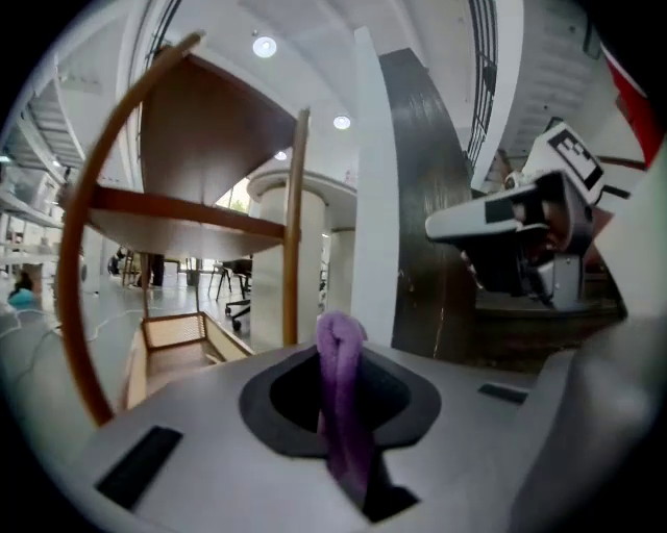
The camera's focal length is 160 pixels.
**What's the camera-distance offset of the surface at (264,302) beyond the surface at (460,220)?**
Taking the surface at (460,220) as the reference, the surface at (264,302) is farther away by 41.3 cm.

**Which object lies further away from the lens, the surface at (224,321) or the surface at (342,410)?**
Comparing the surface at (342,410) and the surface at (224,321), the more distant object is the surface at (224,321).

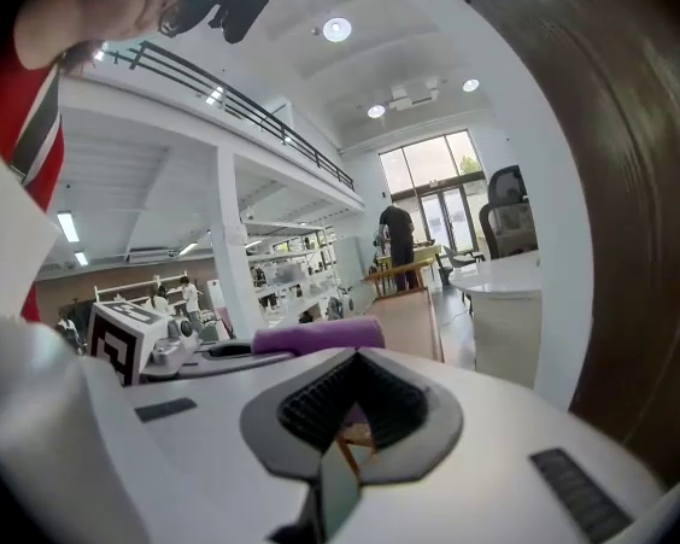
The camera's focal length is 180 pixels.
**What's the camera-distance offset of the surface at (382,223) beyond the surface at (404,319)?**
Taking the surface at (404,319) as the reference, the surface at (382,223) is farther away by 206.1 cm.

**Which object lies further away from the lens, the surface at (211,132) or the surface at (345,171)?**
Comparing the surface at (345,171) and the surface at (211,132), the more distant object is the surface at (345,171).

